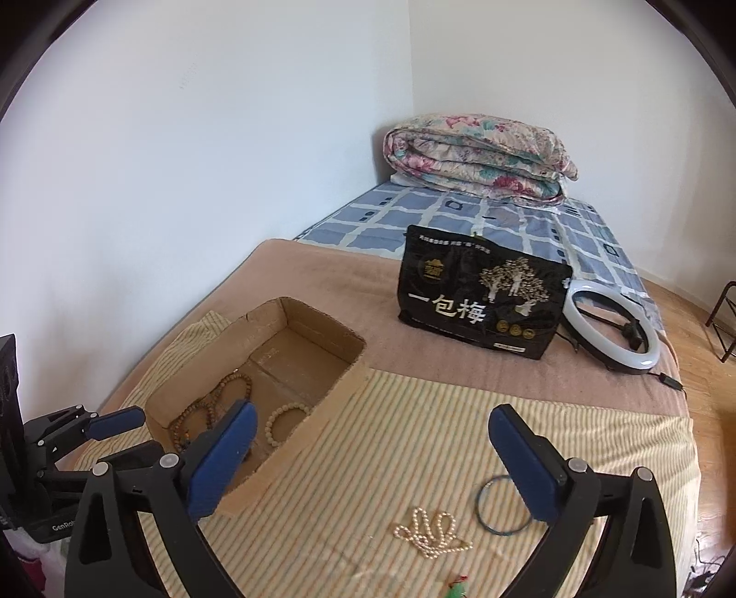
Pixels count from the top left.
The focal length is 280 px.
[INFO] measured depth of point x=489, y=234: 28 in
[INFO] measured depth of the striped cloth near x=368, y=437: 12 in
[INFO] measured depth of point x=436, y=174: 37 in
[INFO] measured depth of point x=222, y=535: 8 in
